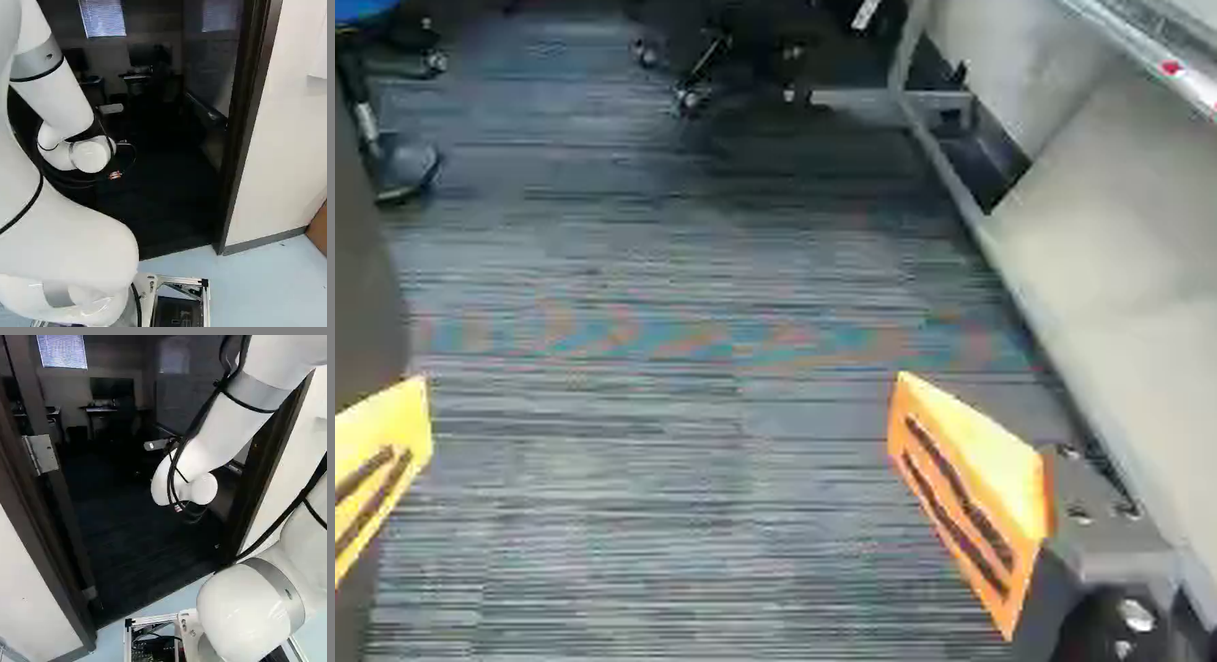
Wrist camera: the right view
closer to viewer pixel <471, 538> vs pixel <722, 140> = Pixel <471, 538>.
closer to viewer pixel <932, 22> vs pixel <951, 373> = Pixel <951, 373>.
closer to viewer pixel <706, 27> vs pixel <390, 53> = Pixel <390, 53>.
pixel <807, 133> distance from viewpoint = 2.01 m.
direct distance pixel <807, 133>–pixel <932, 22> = 0.89 m.
